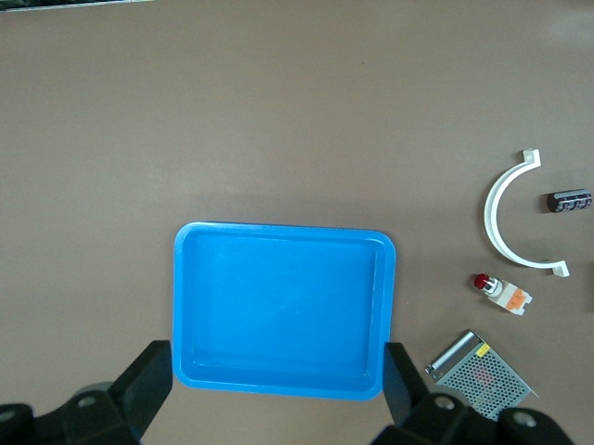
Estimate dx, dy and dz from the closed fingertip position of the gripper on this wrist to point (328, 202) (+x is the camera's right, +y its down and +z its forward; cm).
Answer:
(5.4, -10.0, 39.7)

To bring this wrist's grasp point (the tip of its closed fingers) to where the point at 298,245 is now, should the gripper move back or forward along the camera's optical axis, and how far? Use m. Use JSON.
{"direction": "forward", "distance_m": 0.403}

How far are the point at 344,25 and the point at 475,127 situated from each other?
25.2 centimetres

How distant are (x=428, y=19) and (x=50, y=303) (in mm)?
751

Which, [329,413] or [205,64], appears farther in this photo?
[329,413]

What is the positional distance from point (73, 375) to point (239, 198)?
0.412 m

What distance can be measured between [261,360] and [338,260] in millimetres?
207

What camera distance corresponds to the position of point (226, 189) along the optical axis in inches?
22.28

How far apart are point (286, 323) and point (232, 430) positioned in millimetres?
209

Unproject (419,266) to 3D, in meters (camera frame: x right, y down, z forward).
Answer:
(0.187, 0.063, 0.565)

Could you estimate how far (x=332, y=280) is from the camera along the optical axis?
0.570 metres

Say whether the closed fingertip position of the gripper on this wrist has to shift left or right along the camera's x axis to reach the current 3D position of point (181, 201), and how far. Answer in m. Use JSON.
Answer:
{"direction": "left", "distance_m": 0.178}

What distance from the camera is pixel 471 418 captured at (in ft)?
0.334

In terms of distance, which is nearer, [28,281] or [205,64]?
[205,64]

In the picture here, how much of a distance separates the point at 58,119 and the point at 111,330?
352 millimetres

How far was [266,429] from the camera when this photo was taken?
0.596 meters

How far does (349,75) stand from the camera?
54.5 centimetres

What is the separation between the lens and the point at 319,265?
56.9cm

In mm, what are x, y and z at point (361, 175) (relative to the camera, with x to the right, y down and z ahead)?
(95, -79, 557)

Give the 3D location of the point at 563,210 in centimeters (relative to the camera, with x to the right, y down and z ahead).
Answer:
(39.2, -2.3, 53.0)

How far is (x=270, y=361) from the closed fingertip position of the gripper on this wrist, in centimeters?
44.9

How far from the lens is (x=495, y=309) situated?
0.566 meters

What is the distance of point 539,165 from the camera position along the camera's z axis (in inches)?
20.55

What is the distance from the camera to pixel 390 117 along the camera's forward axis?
54.8 centimetres
